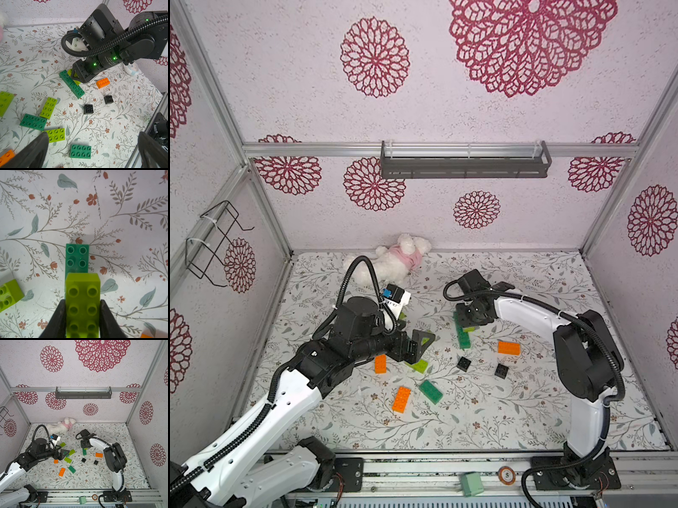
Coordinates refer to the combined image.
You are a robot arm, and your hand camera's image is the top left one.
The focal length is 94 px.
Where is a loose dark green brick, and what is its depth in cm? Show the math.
Location: (80, 151)
Edges: (69, 151), (91, 152)
Span in pixels = sqrt((91 - 69)^2 + (152 - 151)^2) = 22 px
Physical span: about 6.8 cm
Distance = focal length * physical span / span in pixels = 94 * 6.8 / 22 = 29.1 cm
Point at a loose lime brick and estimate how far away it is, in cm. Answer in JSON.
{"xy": [55, 135], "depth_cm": 28.5}
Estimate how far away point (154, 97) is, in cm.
58.9
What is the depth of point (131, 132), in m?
0.41
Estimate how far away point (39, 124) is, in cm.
28.5
